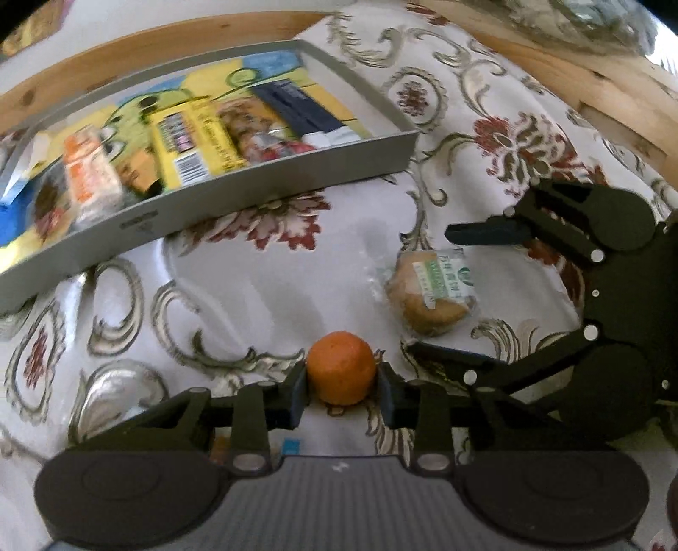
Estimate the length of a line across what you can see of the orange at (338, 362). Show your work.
True span ≈ 3.6 cm
Edges: (324, 335), (358, 402)
Apparent span = √((358 − 324)² + (402 − 335)²) = 75 px
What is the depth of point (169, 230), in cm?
16.1
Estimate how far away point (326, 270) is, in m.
0.181
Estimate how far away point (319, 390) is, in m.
0.141
